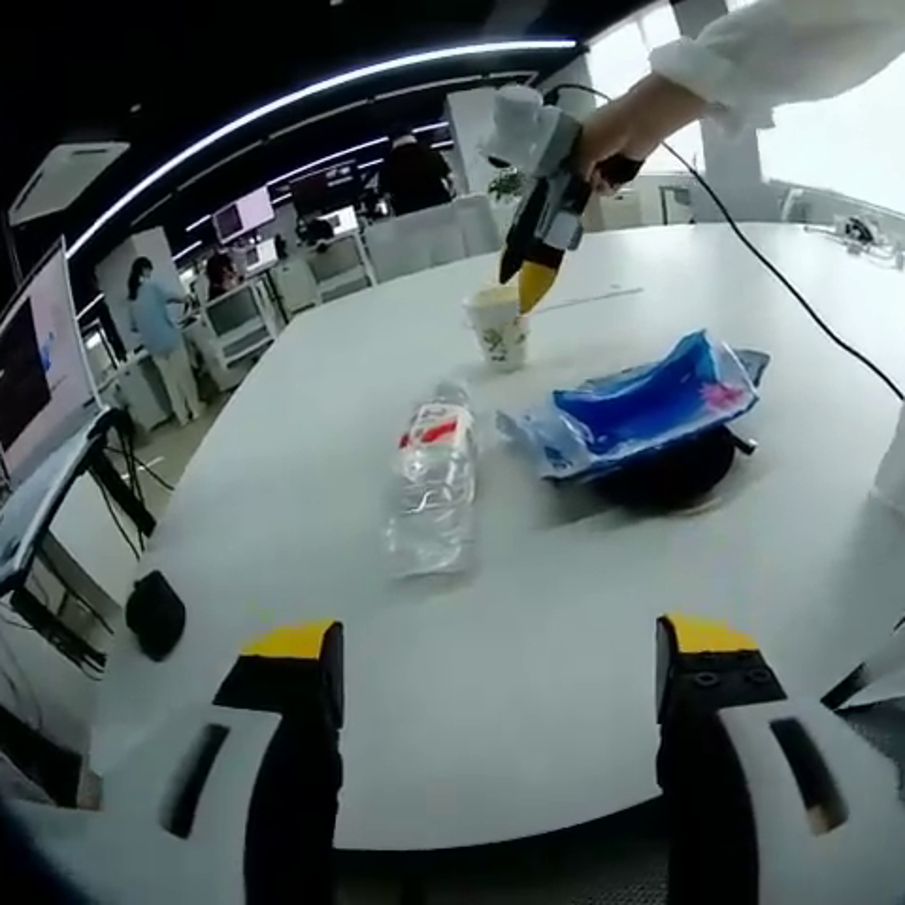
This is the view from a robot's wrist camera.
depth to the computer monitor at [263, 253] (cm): 281.1
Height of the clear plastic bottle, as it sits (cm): 5.5
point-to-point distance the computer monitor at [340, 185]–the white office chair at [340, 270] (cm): 105.4
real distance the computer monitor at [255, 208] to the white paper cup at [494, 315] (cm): 356.8
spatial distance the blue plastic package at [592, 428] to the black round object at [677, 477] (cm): 6.5
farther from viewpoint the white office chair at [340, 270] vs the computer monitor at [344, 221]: computer monitor
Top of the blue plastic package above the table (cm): 6.9
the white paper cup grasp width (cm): 5.6
